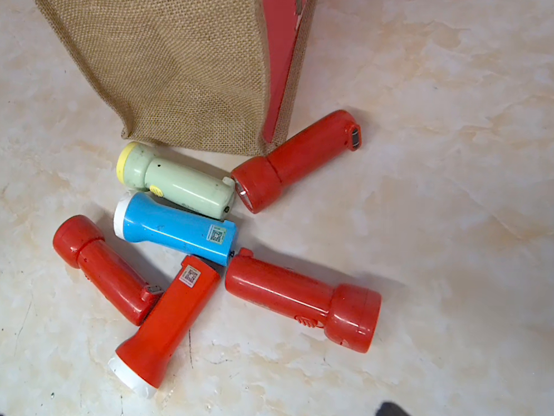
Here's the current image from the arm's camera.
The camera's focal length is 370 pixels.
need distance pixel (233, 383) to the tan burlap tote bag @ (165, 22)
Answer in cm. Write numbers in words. Twenty-eight centimetres.
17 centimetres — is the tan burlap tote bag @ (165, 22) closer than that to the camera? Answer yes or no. No.
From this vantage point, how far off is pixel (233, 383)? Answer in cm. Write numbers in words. Thirty-two centimetres.
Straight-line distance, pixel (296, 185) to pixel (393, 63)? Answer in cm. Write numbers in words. Sixteen centimetres.
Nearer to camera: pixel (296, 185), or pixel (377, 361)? Pixel (377, 361).
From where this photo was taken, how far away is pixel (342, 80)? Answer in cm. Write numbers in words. Forty-three centimetres.
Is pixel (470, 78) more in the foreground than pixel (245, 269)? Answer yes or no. No.
